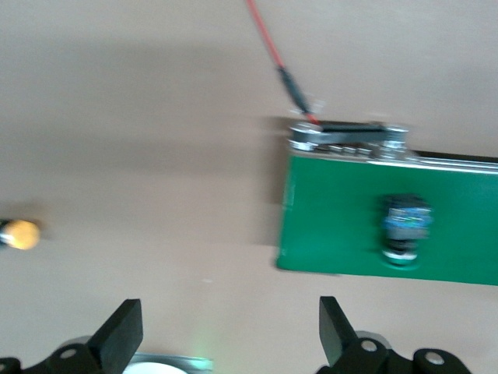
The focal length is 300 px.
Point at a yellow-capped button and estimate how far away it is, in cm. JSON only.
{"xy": [19, 234], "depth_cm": 41.0}
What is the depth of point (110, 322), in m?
0.124
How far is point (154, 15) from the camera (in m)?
0.298
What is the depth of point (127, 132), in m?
0.361
